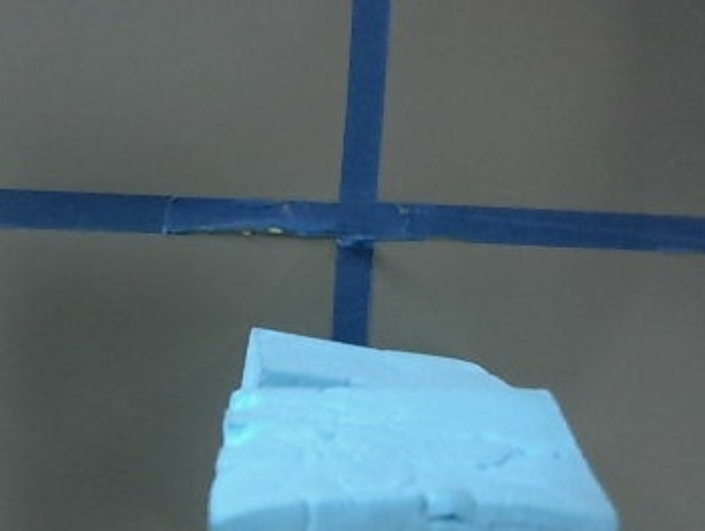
Question: Range to point [432, 153] (mm)? A rough figure will do. Answer in a sentence.
Answer: I'd estimate 247 mm.

Question: Range to point [227, 234] (mm)? A rough figure will do. Answer in a sentence.
Answer: I'd estimate 243 mm.

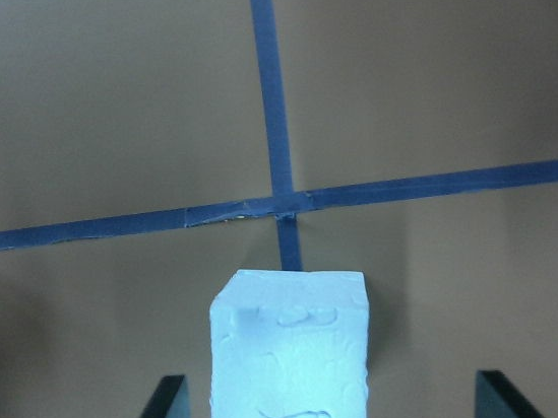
Question: Range to point [341, 94] (mm)? A rough figure will do. Answer in a sentence.
Answer: I'd estimate 215 mm.

Question: Range to point [19, 325] (mm)? A rough figure will do. Answer in a sentence.
Answer: I'd estimate 253 mm.

